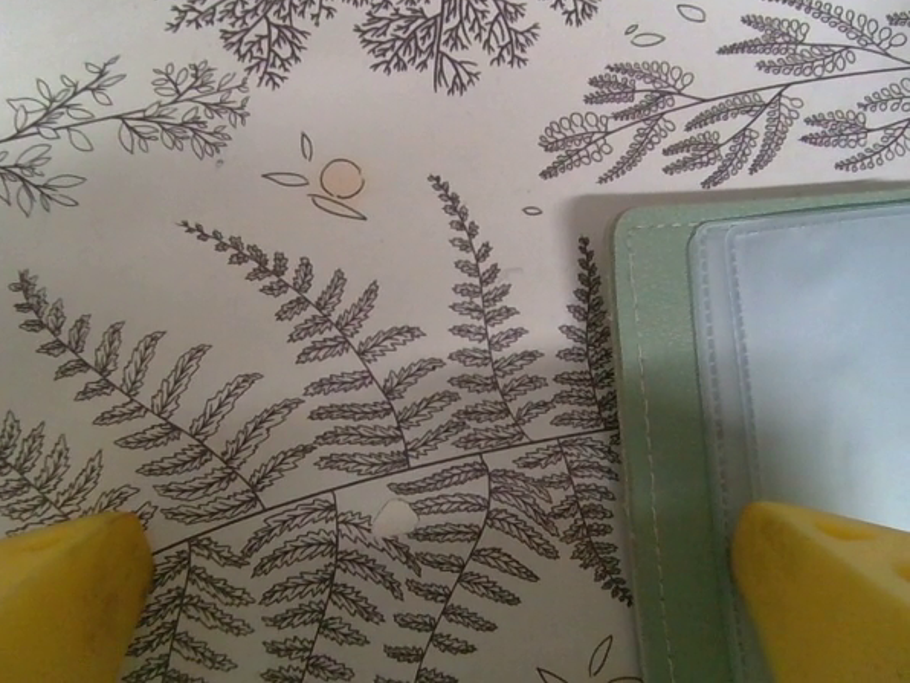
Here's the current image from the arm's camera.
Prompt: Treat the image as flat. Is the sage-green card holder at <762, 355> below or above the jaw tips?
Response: The sage-green card holder at <762, 355> appears above the jaw tips in the image.

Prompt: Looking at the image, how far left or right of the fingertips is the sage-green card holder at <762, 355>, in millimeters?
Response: About 57 mm right.

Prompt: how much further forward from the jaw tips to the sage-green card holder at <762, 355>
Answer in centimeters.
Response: Still 2.0 cm.

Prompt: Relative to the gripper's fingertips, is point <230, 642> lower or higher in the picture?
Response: Point <230, 642> is lower in the picture.

